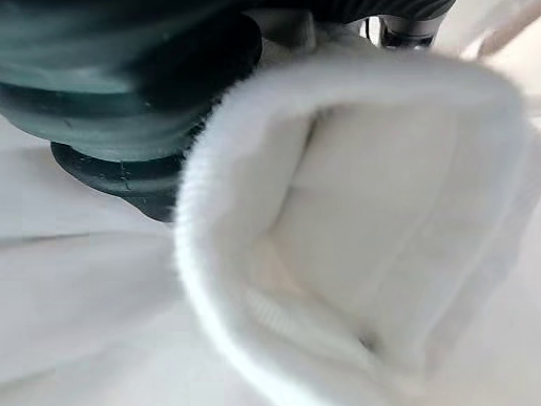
[INFO] pixel <181, 99> observed depth (centimeters): 5
[INFO] pixel <486, 319> compared to pixel <222, 306>, nearer: pixel <222, 306>
[INFO] camera depth of pixel <354, 44> (centimeters): 6
[INFO] pixel <125, 79> z distance from camera (centimeters): 4
[INFO] straight-line distance pixel <296, 354> to pixel <486, 319> (centimeters): 5
[INFO] distance camera to pixel <142, 99> (centimeters): 5
[INFO] pixel <296, 354> depth (from camera) (centimeters): 7
